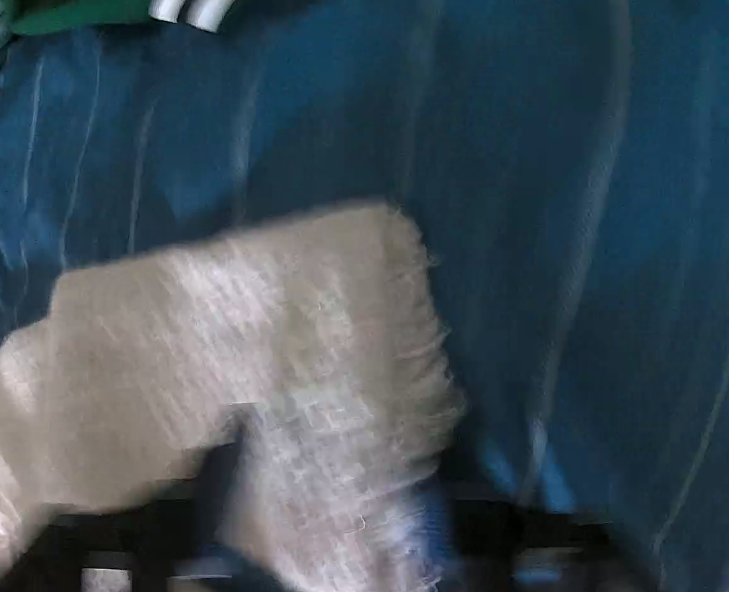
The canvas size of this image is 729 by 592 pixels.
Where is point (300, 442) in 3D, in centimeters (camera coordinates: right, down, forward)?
(-1.7, 3.9, 9.9)

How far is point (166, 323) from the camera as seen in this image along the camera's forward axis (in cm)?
9.8

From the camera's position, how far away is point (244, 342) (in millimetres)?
99

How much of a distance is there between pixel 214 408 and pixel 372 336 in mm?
46

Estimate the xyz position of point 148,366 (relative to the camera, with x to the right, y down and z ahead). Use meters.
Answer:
(-0.060, 0.019, 0.096)

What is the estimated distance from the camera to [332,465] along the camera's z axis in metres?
0.098

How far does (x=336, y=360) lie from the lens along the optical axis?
9.7 centimetres

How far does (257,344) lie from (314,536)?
5.9 cm

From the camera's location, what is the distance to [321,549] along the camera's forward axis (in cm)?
9.6

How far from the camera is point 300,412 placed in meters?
0.099

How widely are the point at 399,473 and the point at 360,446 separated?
0.043 feet

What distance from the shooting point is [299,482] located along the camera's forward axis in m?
0.099

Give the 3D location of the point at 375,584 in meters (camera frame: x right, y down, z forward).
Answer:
(0.005, 0.082, 0.090)

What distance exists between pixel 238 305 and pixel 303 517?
0.064m

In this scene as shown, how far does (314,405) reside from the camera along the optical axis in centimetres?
9.8

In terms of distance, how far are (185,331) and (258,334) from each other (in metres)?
0.021

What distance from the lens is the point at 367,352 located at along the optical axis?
9.7 cm
